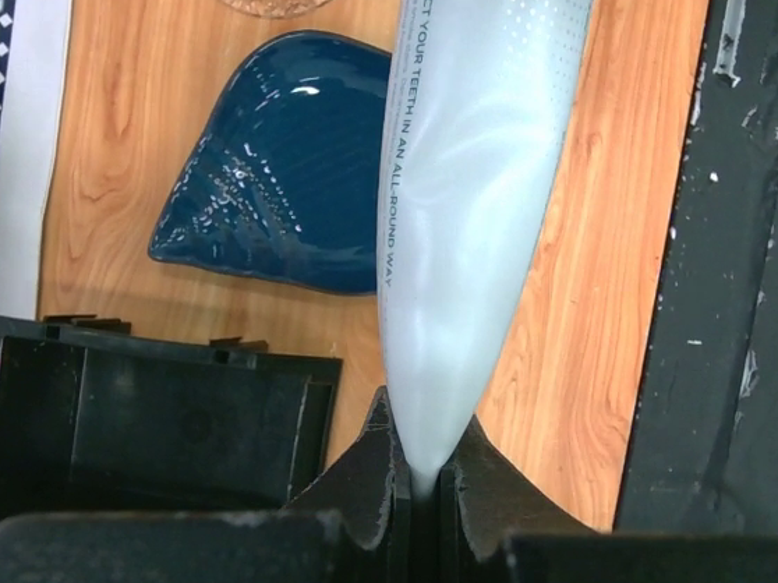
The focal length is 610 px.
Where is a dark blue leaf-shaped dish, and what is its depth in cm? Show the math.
Location: (268, 216)
Edges: (260, 277), (303, 31)
Apparent span = √((303 - 260)² + (277 - 31)²) = 250 px
Actual span ≈ 14.7 cm
Depth = focal length × actual span / apparent span = 610 × 14.7 / 250 = 35.9 cm
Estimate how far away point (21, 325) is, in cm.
30.9
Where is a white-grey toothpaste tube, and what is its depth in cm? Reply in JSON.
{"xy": [490, 42], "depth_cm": 9.1}
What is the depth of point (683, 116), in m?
0.383
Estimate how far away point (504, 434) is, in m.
0.392
